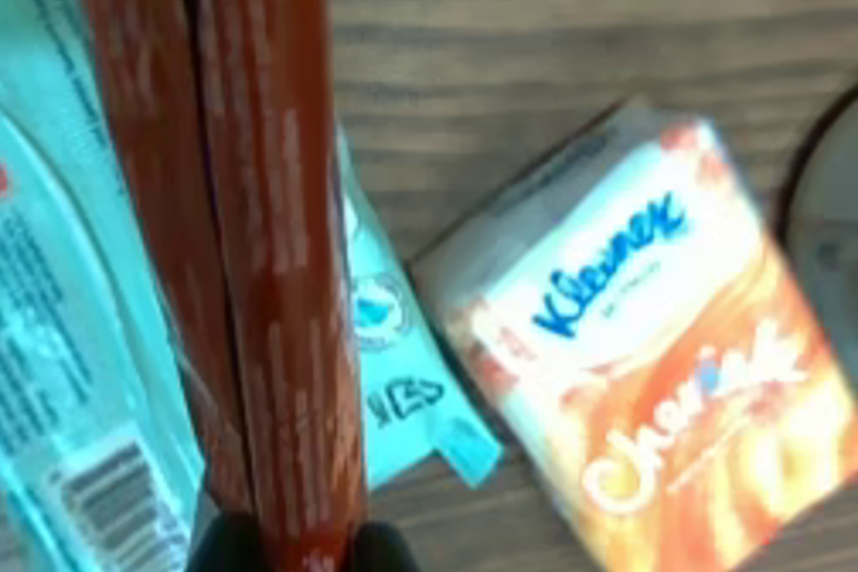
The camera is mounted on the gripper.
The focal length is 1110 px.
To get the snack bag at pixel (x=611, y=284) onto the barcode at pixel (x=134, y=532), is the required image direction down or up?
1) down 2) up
1
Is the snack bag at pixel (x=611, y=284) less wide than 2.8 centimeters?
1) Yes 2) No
2
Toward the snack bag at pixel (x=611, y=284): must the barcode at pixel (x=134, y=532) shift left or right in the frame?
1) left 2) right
2
